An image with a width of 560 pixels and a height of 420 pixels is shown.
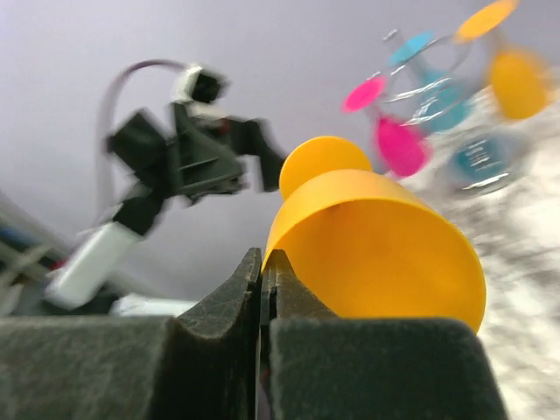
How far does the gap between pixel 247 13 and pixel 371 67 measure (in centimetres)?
29.2

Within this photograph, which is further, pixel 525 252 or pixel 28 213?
pixel 28 213

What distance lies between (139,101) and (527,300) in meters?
0.753

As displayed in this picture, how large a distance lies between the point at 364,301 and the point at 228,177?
0.685 ft

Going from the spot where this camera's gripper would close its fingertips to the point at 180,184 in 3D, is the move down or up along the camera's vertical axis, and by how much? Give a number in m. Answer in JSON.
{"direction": "up", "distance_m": 0.047}

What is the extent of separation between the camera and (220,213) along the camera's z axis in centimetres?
87.2

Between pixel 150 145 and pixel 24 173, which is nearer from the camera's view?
pixel 150 145

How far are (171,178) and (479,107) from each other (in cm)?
67.9

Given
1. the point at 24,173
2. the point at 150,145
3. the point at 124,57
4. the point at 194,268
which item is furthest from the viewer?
the point at 194,268

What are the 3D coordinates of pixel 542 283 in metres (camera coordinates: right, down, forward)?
(0.342, 0.094, 0.446)

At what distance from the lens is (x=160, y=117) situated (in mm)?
730

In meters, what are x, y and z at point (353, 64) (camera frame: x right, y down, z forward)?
(0.160, -0.326, 0.759)

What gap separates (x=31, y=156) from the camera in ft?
2.399

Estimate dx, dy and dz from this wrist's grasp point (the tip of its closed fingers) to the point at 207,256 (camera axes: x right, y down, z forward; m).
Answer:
(-0.191, 0.103, 0.776)

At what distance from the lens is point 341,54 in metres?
0.746

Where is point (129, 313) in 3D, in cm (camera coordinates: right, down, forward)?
(-26.6, 17.8, 59.6)

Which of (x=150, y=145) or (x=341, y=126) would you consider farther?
(x=341, y=126)

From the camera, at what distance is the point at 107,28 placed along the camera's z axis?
0.651 meters

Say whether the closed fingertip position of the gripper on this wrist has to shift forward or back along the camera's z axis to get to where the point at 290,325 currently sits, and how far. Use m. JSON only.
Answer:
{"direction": "back", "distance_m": 0.115}

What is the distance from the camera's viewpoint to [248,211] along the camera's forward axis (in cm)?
88.0

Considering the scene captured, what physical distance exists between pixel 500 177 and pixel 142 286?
2.851 ft

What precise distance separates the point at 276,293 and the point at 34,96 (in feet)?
2.645

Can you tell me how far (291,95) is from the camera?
76.9cm

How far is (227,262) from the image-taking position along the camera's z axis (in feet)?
3.095

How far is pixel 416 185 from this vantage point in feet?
2.409

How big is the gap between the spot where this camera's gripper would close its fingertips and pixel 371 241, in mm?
67

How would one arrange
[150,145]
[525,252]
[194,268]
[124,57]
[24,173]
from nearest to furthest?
[150,145], [525,252], [124,57], [24,173], [194,268]
